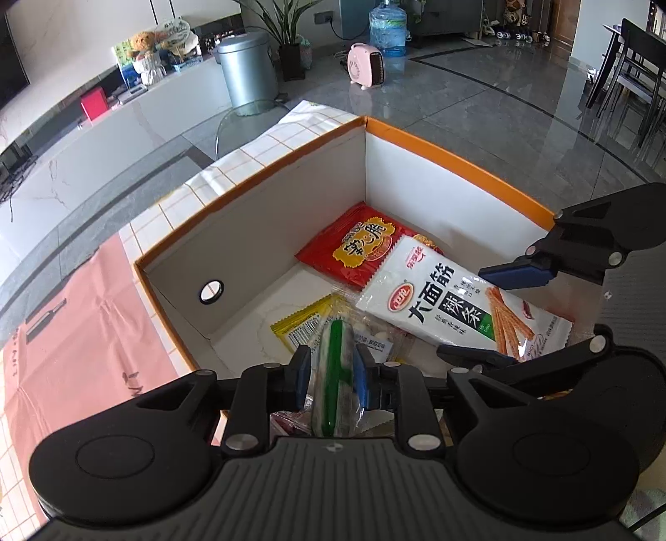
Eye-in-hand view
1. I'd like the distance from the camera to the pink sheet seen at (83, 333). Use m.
0.258 m
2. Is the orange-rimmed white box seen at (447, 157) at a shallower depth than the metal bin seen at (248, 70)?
Yep
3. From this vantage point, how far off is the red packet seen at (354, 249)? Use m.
0.273 m
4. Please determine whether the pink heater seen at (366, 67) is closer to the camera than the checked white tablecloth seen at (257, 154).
Nope
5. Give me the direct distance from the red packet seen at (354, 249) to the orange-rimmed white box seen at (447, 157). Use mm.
113 mm
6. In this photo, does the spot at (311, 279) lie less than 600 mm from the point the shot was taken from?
Yep
